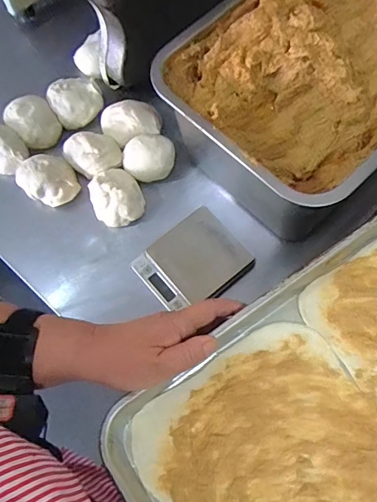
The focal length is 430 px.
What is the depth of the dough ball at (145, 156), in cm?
57.8
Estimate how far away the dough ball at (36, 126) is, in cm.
60.2
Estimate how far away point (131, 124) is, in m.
0.58
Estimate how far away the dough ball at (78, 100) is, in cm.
61.5
